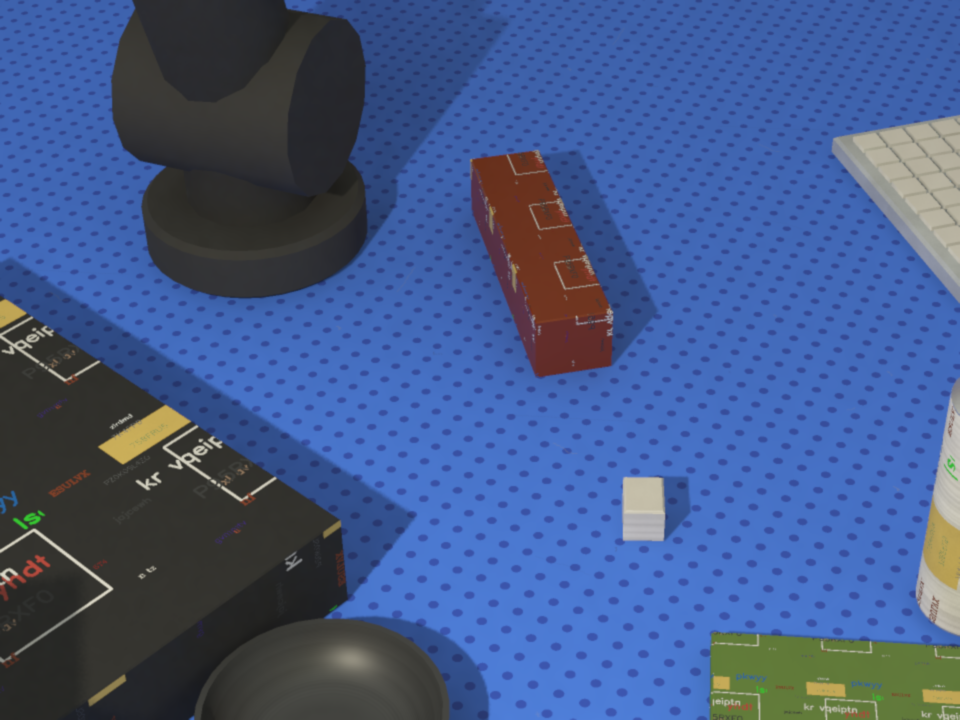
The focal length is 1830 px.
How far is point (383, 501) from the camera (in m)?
0.96
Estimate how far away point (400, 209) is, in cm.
118.2
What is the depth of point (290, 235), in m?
1.10
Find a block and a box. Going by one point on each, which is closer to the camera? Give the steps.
Block: at (643, 509), depth: about 92.5 cm
Box: at (541, 265), depth: about 106.1 cm
Compare the depths: 92.5 < 106.1
Closer: block
